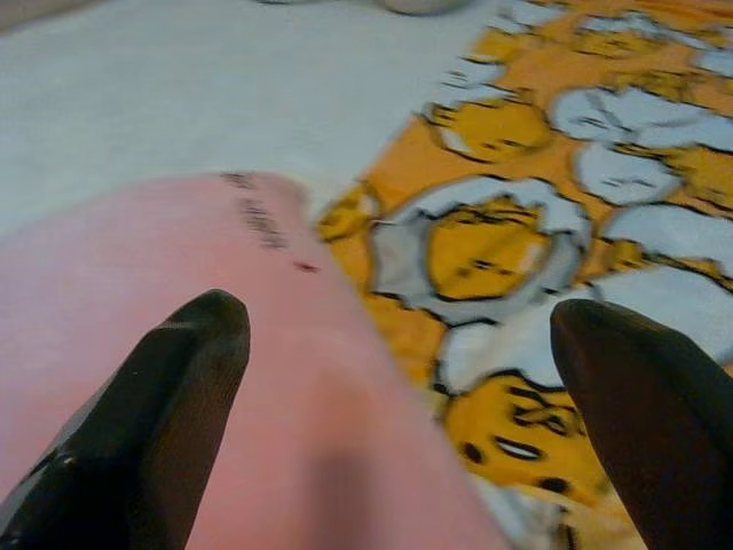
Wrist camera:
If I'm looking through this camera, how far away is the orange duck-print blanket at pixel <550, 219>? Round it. That's 43 centimeters.
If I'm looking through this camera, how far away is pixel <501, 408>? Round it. That's 30 centimeters.
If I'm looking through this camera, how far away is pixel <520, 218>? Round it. That's 44 centimeters.
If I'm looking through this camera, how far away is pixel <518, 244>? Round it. That's 41 centimeters.
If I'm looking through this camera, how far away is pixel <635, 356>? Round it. That's 8 centimeters.
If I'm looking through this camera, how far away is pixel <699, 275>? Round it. That's 38 centimeters.
